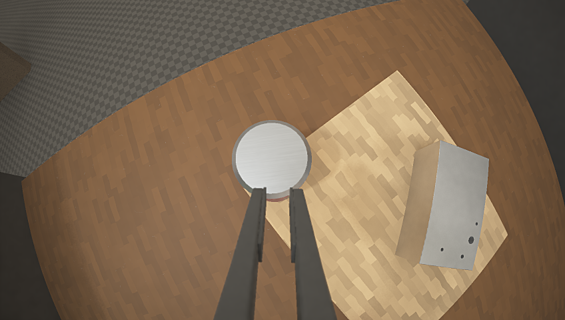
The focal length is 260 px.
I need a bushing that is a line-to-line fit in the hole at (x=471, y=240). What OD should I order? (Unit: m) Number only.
0.01

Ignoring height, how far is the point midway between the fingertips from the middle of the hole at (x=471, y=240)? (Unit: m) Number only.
0.24

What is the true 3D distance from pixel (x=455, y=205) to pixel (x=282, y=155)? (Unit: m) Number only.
0.22

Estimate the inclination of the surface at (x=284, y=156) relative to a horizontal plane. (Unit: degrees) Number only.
0

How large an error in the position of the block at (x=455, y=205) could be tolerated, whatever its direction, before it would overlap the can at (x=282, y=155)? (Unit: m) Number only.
0.15

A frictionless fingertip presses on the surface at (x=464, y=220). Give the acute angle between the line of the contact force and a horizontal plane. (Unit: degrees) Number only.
90

